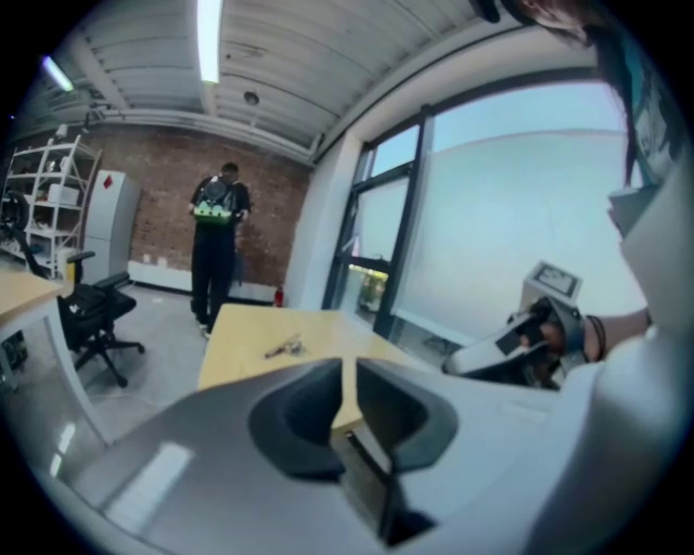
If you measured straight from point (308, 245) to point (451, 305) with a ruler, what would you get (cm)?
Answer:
162.7
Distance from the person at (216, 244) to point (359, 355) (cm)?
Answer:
151.8
